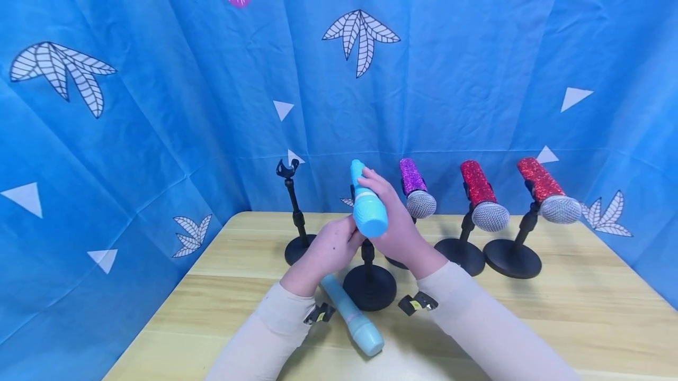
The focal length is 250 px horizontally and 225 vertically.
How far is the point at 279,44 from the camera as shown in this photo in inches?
20.38

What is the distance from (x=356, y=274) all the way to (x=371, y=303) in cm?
8.3

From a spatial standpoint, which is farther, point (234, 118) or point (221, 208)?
point (221, 208)

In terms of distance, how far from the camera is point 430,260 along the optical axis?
0.362m

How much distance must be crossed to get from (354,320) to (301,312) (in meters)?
0.124

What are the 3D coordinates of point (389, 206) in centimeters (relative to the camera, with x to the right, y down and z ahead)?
(6.6, 2.6, 36.3)

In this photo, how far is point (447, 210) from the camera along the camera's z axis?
719 mm

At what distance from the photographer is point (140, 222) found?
529mm

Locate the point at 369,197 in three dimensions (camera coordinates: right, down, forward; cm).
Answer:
(3.6, 1.1, 35.0)

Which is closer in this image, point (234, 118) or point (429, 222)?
point (234, 118)

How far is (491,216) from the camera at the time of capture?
15.08 inches

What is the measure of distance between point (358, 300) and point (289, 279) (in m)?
0.193

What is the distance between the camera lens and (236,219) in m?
0.801

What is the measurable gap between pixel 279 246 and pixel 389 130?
1.467ft

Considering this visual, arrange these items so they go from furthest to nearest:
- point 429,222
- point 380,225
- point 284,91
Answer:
point 429,222 → point 284,91 → point 380,225

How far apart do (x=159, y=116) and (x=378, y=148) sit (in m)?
0.513

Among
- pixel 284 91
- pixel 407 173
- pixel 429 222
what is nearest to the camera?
pixel 407 173

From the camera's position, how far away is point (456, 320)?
0.337 m

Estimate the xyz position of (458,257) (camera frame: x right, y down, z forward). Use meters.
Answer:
(0.271, 0.175, 0.588)

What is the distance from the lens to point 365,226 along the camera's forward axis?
0.308m

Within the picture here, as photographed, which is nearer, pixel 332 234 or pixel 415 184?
pixel 332 234

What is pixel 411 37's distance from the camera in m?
0.482

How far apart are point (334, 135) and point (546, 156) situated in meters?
0.499
